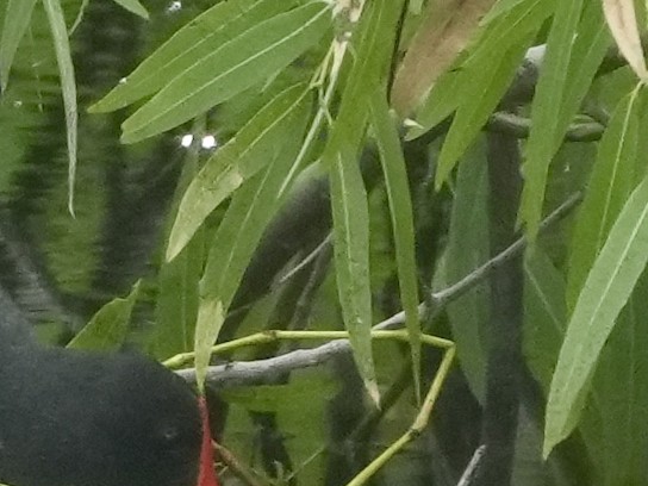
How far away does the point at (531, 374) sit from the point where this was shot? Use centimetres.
~102.2 cm.
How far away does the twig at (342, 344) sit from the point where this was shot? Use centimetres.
~91.9 cm.
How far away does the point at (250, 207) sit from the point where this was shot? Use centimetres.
~76.9 cm.
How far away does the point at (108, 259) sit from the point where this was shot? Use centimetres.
~110.8 cm.
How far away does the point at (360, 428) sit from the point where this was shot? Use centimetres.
~103.8 cm.
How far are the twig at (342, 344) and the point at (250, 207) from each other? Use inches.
~6.2 in.
